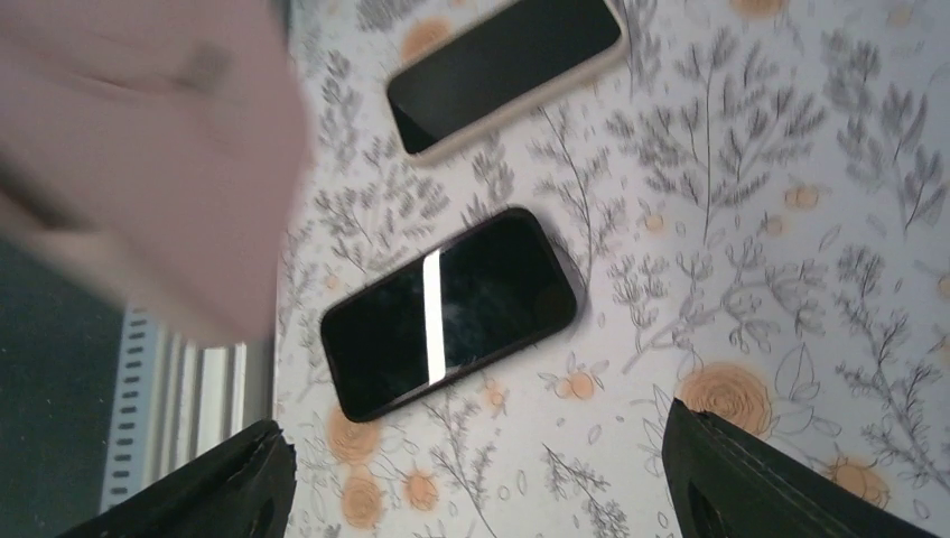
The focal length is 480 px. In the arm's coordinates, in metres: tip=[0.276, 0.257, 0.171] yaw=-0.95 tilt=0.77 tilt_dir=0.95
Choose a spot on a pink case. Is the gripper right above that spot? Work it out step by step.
Pink case: pixel (152, 128)
Spot straight below the gripper: (588, 424)
Gap right in the picture: about -0.037 m
Gap up in the picture: about 0.048 m
Picture right, in the arm's axes = (cos(yaw), sin(yaw)) = (cos(-0.95), sin(-0.95)) = (0.582, -0.813)
Picture up, in the arm's axes = (-sin(yaw), cos(yaw)) = (0.813, 0.582)
Move = gap right * picture right + gap up * picture up = -0.037 * (0.582, -0.813) + 0.048 * (0.813, 0.582) = (0.017, 0.058) m
Target = tip + move = (0.276, 0.257) + (0.017, 0.058) = (0.293, 0.315) m
Distance to move = sqrt(0.017^2 + 0.058^2) = 0.060 m
Lined up (within 0.02 m)? 0.060 >= 0.02, so no
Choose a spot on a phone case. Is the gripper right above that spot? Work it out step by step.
Phone case: pixel (575, 75)
Spot straight below the gripper: (588, 424)
Gap right in the picture: about 0.006 m, ignoring height (the point only appears left of the landing spot because of the viewpoint)
Gap up in the picture: about 0.192 m
Picture right, in the arm's axes = (cos(yaw), sin(yaw)) = (cos(-0.95), sin(-0.95)) = (0.582, -0.813)
Picture up, in the arm's axes = (-sin(yaw), cos(yaw)) = (0.813, 0.582)
Move = gap right * picture right + gap up * picture up = 0.006 * (0.582, -0.813) + 0.192 * (0.813, 0.582) = (0.160, 0.107) m
Target = tip + move = (0.276, 0.257) + (0.160, 0.107) = (0.436, 0.364) m
Distance to move = sqrt(0.160^2 + 0.107^2) = 0.192 m
Lined up (within 0.02 m)? 0.192 >= 0.02, so no
